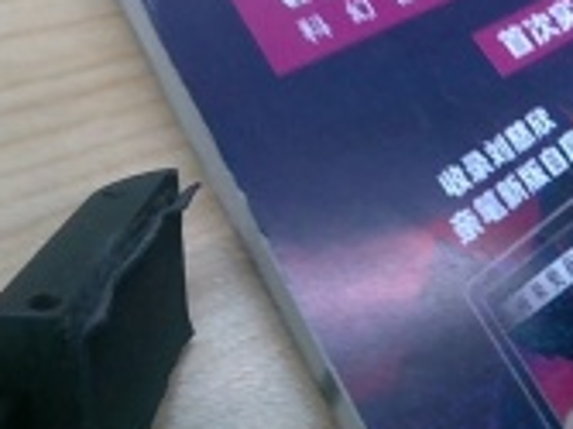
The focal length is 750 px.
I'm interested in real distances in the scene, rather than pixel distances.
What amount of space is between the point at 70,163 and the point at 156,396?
0.052 metres

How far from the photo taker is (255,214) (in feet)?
0.362

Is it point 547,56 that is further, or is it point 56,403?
point 547,56

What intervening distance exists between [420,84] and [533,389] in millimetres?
53

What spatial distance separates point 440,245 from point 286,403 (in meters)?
0.033

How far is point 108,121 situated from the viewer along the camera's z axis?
0.420ft

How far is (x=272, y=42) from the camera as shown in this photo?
0.412 feet

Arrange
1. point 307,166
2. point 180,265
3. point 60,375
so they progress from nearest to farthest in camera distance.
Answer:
point 60,375 < point 180,265 < point 307,166

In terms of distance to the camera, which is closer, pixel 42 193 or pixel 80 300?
pixel 80 300

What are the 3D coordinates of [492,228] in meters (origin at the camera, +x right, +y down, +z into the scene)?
(0.032, 0.002, 0.115)

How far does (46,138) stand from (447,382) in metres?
0.075

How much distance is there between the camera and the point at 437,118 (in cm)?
12.3

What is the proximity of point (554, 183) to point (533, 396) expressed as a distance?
36 millimetres

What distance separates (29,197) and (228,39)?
41 millimetres

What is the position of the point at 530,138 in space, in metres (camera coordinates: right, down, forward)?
(0.041, -0.013, 0.124)

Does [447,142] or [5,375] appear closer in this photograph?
[5,375]

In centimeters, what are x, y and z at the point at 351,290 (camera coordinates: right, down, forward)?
(1.0, 1.1, 10.7)

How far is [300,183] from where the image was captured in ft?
0.373

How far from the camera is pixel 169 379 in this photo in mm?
104

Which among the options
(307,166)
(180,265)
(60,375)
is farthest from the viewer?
(307,166)

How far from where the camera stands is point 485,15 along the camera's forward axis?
0.136 metres

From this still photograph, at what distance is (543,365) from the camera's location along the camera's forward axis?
10.6 cm

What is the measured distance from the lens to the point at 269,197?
11.2 centimetres
